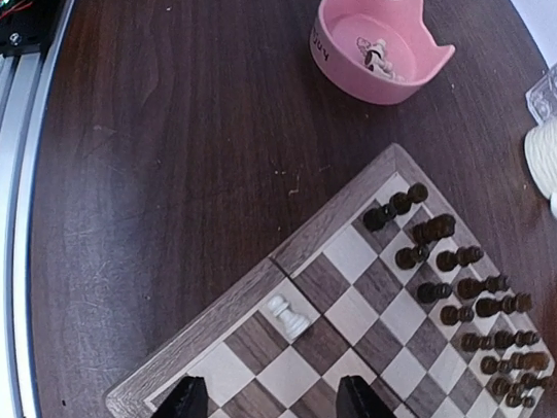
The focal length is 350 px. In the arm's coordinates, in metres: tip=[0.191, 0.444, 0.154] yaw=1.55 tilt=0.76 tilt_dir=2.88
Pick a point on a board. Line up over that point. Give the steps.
Board: pixel (272, 385)
Spot straight below the gripper: (231, 357)
Offset right in the image ≈ 0.025 m
Offset up in the image ≈ -0.019 m
Image right, in the arm's axes = (cos(yaw), sin(yaw)) = (cos(1.55), sin(1.55)) = (0.021, 1.000)
Image up, in the arm's axes = (-sin(yaw), cos(yaw)) = (-1.000, 0.021)
Move = offset right × image right + offset up × image up = 0.025 × (0.021, 1.000) + (-0.019) × (-1.000, 0.021) = (0.020, 0.025) m
New position = tip + move = (0.191, 0.444) + (0.020, 0.025) = (0.211, 0.469) m
Distance to move = √(0.020² + 0.025²) = 0.032 m
Lined up before the move (within 0.02 m)? 0.032 ≥ 0.02, so no
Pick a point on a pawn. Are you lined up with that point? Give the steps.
Pawn: pixel (407, 257)
Spot straight below the gripper: (231, 357)
Offset right in the image ≈ 0.121 m
Offset up in the image ≈ 0.061 m
Image right, in the arm's axes = (cos(yaw), sin(yaw)) = (cos(1.55), sin(1.55)) = (0.021, 1.000)
Image up, in the arm's axes = (-sin(yaw), cos(yaw)) = (-1.000, 0.021)
Move = offset right × image right + offset up × image up = 0.121 × (0.021, 1.000) + 0.061 × (-1.000, 0.021) = (-0.058, 0.122) m
New position = tip + move = (0.191, 0.444) + (-0.058, 0.122) = (0.133, 0.566) m
Distance to move = √((-0.058)² + 0.122²) = 0.135 m
Lined up (within 0.02 m)? 0.135 ≥ 0.02, so no
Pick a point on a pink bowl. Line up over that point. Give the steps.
Pink bowl: pixel (351, 12)
Spot straight below the gripper: (231, 357)
Offset right in the image ≈ 0.119 m
Offset up in the image ≈ 0.322 m
Image right, in the arm's axes = (cos(yaw), sin(yaw)) = (cos(1.55), sin(1.55)) = (0.021, 1.000)
Image up, in the arm's axes = (-sin(yaw), cos(yaw)) = (-1.000, 0.021)
Move = offset right × image right + offset up × image up = 0.119 × (0.021, 1.000) + 0.322 × (-1.000, 0.021) = (-0.320, 0.126) m
New position = tip + move = (0.191, 0.444) + (-0.320, 0.126) = (-0.129, 0.570) m
Distance to move = √((-0.320)² + 0.126²) = 0.344 m
Lined up before the move (within 0.02 m)? 0.344 ≥ 0.02, so no
